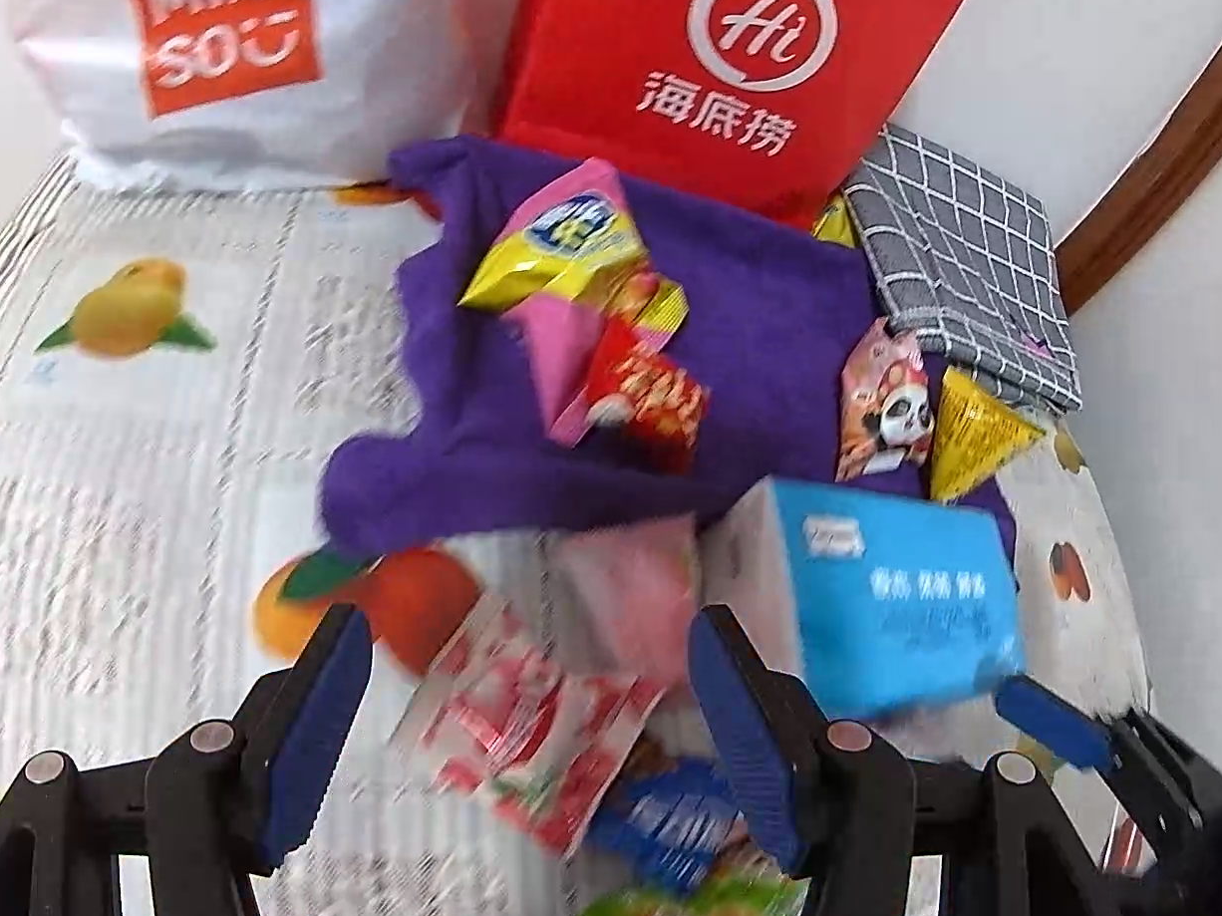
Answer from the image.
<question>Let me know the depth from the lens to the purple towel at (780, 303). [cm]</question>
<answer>Close to 35.9cm.</answer>
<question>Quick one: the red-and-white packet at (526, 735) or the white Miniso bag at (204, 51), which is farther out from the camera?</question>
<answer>The white Miniso bag is more distant.</answer>
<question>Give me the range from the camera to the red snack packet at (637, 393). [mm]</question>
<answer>238mm.</answer>
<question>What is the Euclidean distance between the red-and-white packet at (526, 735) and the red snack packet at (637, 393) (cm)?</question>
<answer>It's about 13.4cm.</answer>
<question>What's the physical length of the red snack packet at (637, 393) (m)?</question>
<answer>0.053m or so.</answer>
